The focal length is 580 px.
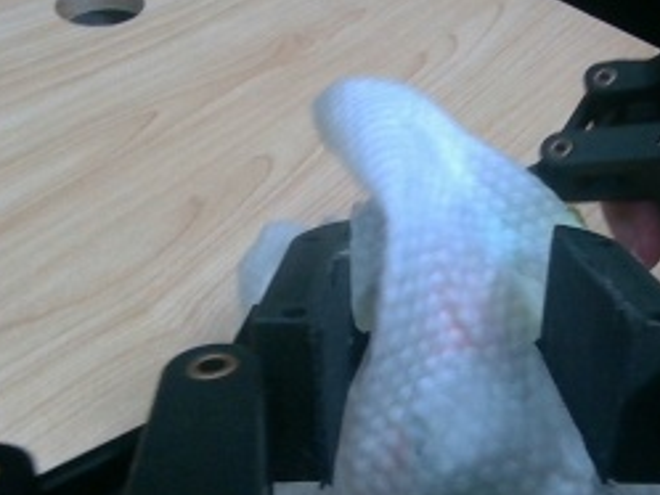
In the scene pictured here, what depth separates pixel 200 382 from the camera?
0.226 feet

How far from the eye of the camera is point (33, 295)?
9.21 inches

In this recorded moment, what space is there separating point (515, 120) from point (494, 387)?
10.09 inches

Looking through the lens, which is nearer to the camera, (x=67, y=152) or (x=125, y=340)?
(x=125, y=340)

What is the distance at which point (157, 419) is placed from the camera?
0.207ft

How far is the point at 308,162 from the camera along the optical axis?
0.942 ft

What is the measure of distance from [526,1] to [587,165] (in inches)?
13.08

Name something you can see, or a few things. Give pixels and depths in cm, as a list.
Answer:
- white wet wipe [459, 334]: 9.7 cm

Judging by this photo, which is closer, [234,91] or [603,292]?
[603,292]

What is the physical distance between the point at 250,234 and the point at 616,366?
199 mm

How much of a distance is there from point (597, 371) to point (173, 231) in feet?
0.683

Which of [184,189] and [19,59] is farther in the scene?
[19,59]

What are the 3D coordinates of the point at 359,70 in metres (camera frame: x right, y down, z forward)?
(0.018, -0.104, 0.338)

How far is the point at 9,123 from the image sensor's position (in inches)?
11.57

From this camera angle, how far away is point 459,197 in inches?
4.30

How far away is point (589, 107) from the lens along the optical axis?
140mm

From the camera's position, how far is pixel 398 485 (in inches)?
3.58

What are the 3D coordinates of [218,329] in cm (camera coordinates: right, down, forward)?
(-4.2, 3.2, 22.7)
